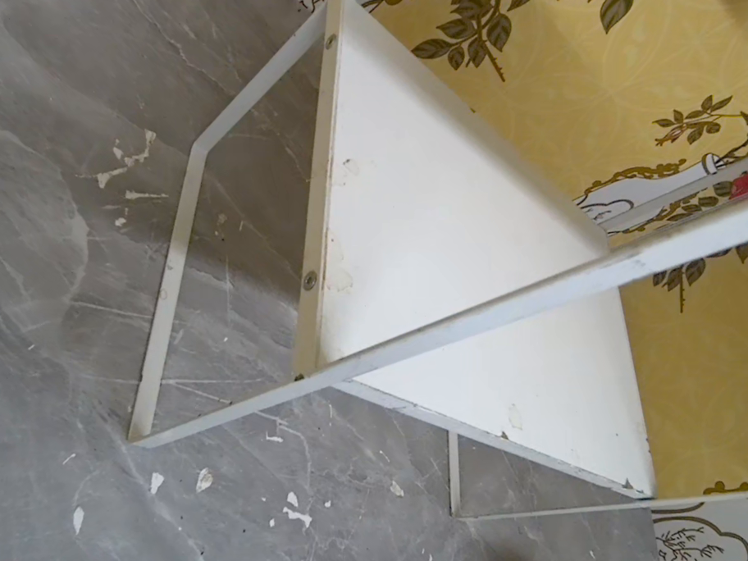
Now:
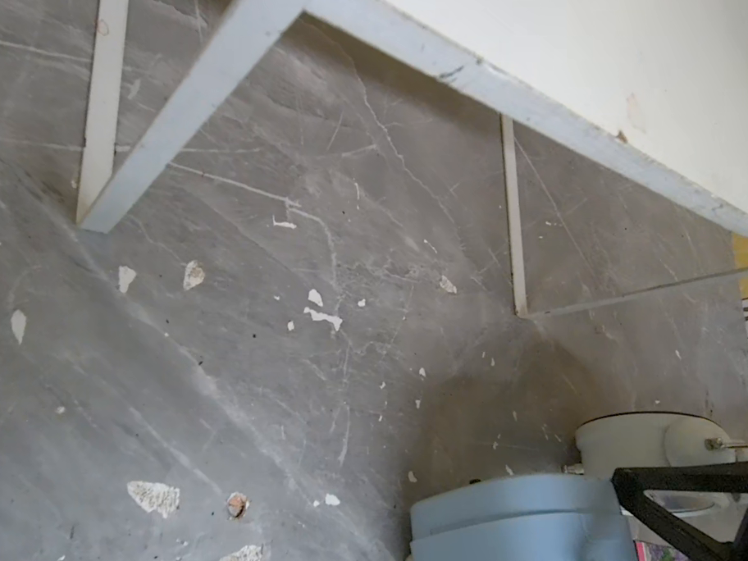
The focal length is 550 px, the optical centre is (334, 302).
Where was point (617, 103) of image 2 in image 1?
[501, 413]
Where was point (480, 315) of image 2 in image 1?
[421, 515]
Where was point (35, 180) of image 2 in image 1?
[104, 406]
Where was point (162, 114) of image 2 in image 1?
[226, 408]
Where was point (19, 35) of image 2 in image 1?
[107, 301]
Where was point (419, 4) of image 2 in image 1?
[383, 381]
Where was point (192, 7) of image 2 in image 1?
[224, 275]
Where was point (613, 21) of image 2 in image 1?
[502, 357]
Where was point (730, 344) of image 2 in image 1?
[640, 545]
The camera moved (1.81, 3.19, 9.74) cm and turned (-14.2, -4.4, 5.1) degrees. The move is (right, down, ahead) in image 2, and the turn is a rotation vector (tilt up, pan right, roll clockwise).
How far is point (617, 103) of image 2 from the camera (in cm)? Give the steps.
Same point in image 1: (501, 413)
Lens distortion: small, but non-square pixels can throw off triangulation
Depth ~ 16.4 cm
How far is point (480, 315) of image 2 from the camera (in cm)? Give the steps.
Same point in image 1: (421, 515)
Lens distortion: small, but non-square pixels can throw off triangulation
Depth ~ 36.2 cm
